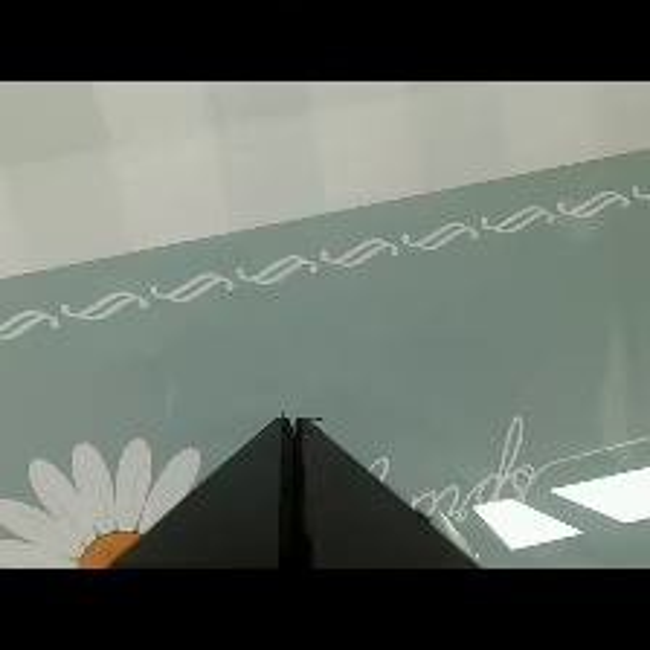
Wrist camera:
1. Has pixel 207,277 got more than 600 millimetres of space between it and the camera?
A: Yes
B: No
B
2. Say the depth of pixel 500,477.
A: 599 millimetres
B: 321 millimetres
C: 172 millimetres
B
3. How far away does pixel 94,404 sit from the point where this was shot?
A: 282 millimetres
B: 521 millimetres
C: 1776 millimetres
D: 962 millimetres
A
4. So how far is pixel 155,517 from pixel 439,259?
A: 163 millimetres
B: 44 millimetres
C: 84 millimetres
A
5. Estimate depth: pixel 439,259.
A: 294 millimetres
B: 527 millimetres
A
6. Calculate the distance from pixel 500,477 to pixel 149,251.
A: 90 millimetres
B: 44 millimetres
C: 187 millimetres
C
